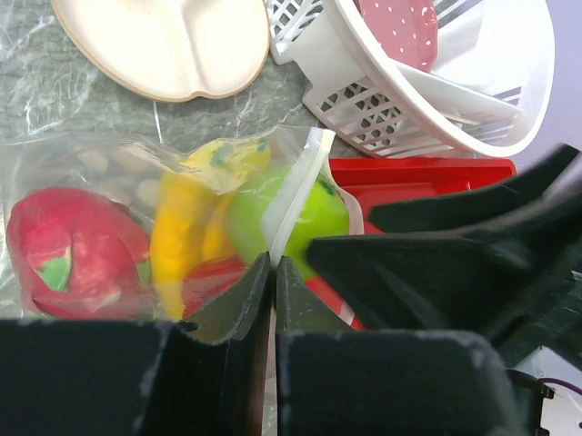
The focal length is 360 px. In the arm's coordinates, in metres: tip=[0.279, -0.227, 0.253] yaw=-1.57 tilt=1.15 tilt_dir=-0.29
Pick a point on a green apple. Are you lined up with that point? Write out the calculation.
Green apple: at (324, 217)
Where the gripper would land if lowered vertically: (153, 273)
Gap right in the picture ≈ 0.042 m
Gap up in the picture ≈ 0.027 m
Picture right, in the arm's axes = (cos(yaw), sin(yaw)) = (cos(-1.57), sin(-1.57)) = (0.001, -1.000)
Picture up, in the arm's axes = (-sin(yaw), cos(yaw)) = (1.000, 0.001)
Move = gap right × picture right + gap up × picture up = 0.042 × (0.001, -1.000) + 0.027 × (1.000, 0.001) = (0.027, -0.042) m
New position = tip + move = (0.279, -0.227) + (0.027, -0.042) = (0.306, -0.269) m
Distance to move = √(0.027² + (-0.042)²) = 0.050 m
Lined up (within 0.02 m)? 0.050 ≥ 0.02, so no
